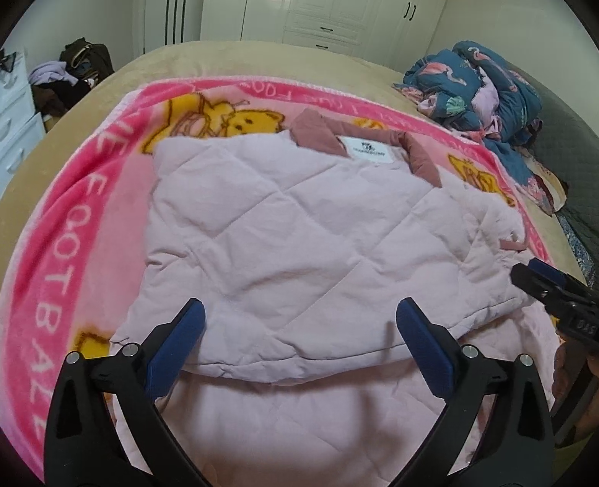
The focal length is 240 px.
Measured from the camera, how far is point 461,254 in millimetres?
173

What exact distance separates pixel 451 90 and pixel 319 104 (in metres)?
0.61

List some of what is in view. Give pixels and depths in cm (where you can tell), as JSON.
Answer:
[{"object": "pink cartoon blanket", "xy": [82, 231]}, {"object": "tan bed", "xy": [231, 59], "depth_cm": 64.0}, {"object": "pale pink quilted jacket", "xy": [284, 237], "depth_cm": 14.3}, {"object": "dusty-rose collar", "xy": [318, 136], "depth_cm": 26.9}]

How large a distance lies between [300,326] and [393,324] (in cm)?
5.4

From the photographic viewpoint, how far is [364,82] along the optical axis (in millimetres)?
736

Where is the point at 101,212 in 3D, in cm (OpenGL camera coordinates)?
(-22.0, 3.3, -19.0)

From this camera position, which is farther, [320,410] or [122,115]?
[122,115]

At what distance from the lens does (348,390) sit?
0.448ft

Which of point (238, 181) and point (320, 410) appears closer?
point (320, 410)

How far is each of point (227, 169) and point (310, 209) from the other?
6.9 centimetres

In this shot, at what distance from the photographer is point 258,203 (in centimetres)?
15.3

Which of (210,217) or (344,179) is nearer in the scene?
(210,217)

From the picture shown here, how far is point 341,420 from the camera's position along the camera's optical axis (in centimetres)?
12.3

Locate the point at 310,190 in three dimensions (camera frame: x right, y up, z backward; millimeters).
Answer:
(8, 38, -167)

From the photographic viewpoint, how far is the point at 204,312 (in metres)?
0.11

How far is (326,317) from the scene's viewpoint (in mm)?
121

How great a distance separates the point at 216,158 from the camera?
0.17 meters

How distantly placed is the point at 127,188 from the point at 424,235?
1.011 feet
